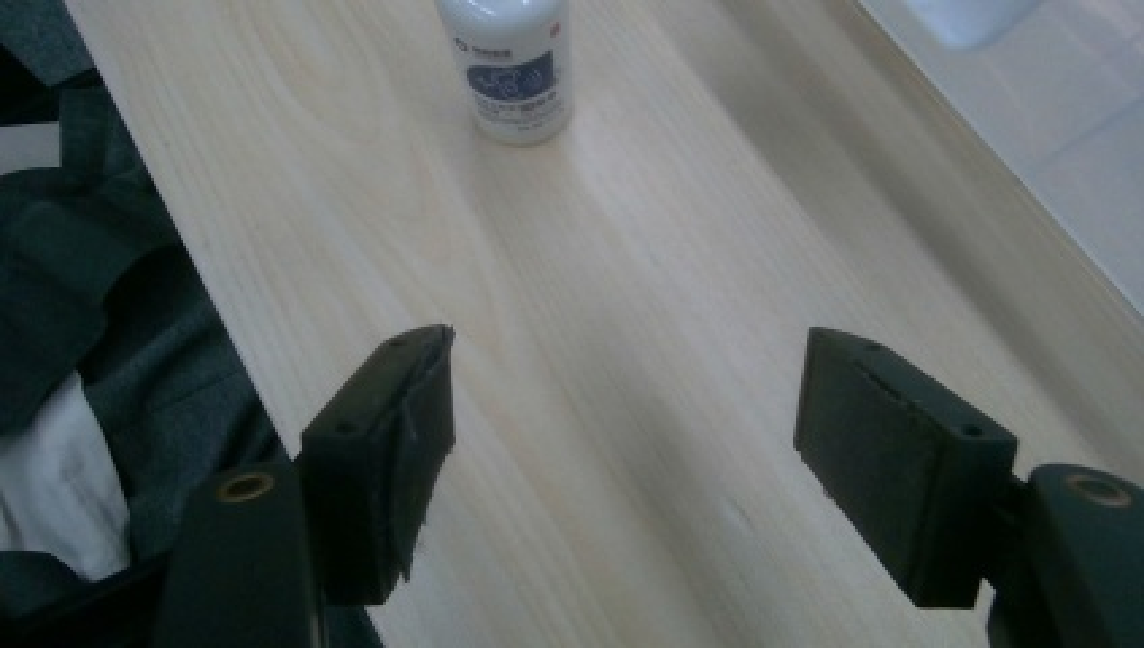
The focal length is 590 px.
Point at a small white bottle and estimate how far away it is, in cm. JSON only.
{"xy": [505, 33], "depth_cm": 12.9}
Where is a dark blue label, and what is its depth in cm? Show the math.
Pixel: (519, 82)
Endpoints: (472, 87), (554, 73)
Span in the image = √((554 - 472)² + (87 - 73)²) = 83 px
True span ≈ 2.1 cm
Depth = focal length × true span / span in the image = 590 × 2.1 / 83 = 14.9 cm
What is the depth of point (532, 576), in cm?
14.8
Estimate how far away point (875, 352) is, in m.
0.087
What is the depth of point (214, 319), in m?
0.243
